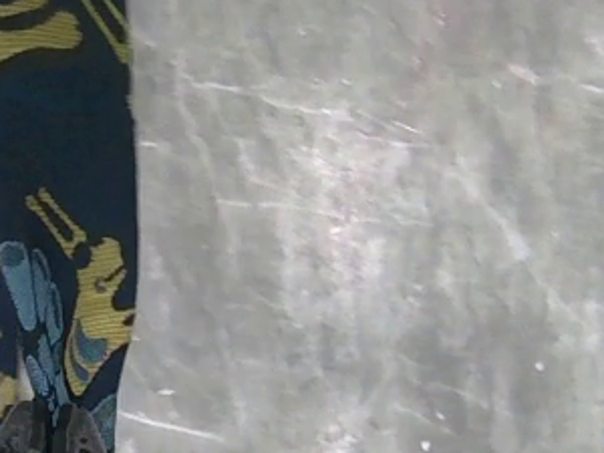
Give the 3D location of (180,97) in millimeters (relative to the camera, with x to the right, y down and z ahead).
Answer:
(-35, -36, 251)

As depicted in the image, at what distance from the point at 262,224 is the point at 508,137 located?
78mm

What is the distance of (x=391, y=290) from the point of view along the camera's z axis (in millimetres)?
283

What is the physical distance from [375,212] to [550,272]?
63 mm

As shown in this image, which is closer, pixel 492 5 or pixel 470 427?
pixel 492 5

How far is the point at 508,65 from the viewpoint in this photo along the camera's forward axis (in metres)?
0.28

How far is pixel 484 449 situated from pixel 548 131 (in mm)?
104

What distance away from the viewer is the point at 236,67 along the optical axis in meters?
0.26

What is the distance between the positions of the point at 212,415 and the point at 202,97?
9.8cm

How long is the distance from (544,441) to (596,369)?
2.9 centimetres

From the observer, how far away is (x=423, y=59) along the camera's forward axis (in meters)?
0.27

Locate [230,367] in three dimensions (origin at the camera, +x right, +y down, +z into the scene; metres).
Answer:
(-0.022, 0.044, 0.271)

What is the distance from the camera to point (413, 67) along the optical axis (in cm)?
27.2

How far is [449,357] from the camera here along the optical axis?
29.4 cm

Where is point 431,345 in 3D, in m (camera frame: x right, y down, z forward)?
(0.040, 0.038, 0.291)

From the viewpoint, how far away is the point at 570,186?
0.29 metres

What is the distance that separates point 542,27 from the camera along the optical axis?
0.924ft

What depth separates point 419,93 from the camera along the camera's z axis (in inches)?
10.77

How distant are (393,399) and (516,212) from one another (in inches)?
2.71
